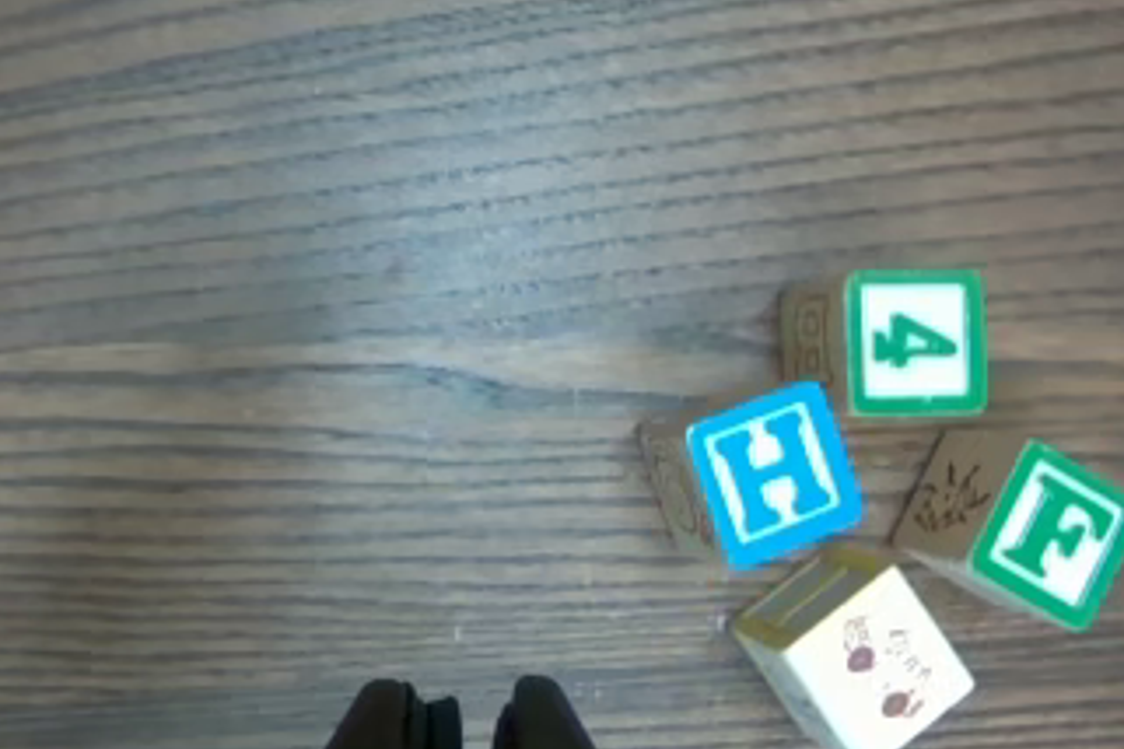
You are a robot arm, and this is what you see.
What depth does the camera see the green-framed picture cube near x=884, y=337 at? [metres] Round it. Approx. 0.23 m
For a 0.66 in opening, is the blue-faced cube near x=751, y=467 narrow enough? No
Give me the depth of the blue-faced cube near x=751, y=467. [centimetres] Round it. Approx. 22 cm
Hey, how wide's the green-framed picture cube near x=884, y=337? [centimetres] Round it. Approx. 4 cm
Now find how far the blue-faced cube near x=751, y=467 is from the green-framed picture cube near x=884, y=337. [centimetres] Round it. Approx. 4 cm
